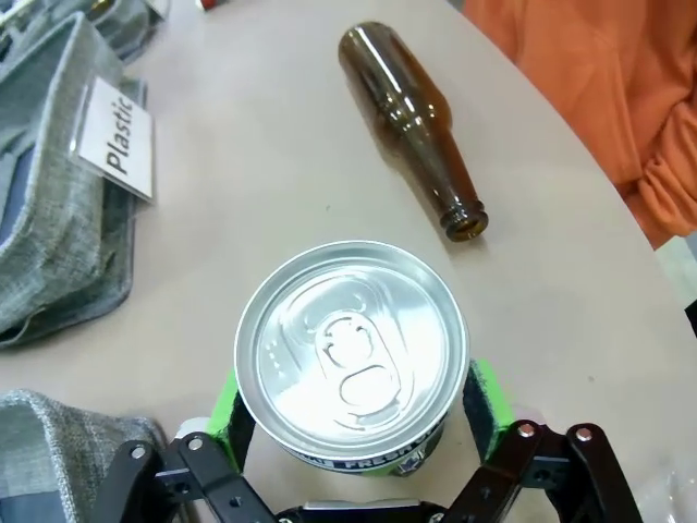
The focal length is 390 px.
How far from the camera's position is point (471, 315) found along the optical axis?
0.219 meters

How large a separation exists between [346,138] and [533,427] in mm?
244

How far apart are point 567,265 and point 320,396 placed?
0.658ft

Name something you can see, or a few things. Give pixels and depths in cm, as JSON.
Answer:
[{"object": "can", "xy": [351, 349], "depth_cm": 9.1}]

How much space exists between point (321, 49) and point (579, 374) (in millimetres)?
349

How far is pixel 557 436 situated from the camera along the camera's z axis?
0.092 metres

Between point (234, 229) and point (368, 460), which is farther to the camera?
point (234, 229)

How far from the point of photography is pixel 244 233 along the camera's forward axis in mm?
262

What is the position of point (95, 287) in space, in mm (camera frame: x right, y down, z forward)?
(-176, 11, 235)

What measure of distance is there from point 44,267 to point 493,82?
36.2cm

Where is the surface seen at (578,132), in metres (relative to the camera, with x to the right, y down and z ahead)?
(0.201, -0.122, 0.292)

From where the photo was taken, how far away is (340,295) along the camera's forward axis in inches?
3.79

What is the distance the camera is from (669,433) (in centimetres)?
16.8

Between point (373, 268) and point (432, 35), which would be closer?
point (373, 268)

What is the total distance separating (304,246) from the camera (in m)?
0.251

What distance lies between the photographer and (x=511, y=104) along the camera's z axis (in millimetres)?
285

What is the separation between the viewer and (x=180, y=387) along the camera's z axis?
8.71 inches

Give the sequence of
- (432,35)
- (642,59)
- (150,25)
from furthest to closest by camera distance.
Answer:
(150,25) → (432,35) → (642,59)
